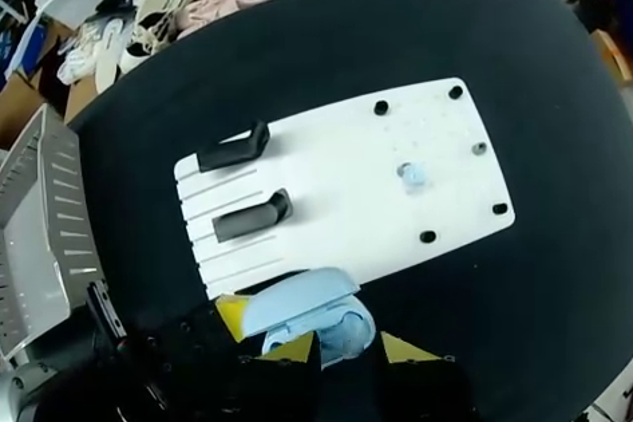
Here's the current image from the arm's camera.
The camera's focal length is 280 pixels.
<question>Test: the white board width greater than 9 centimetres? Reply YES or NO.</question>
<answer>YES</answer>
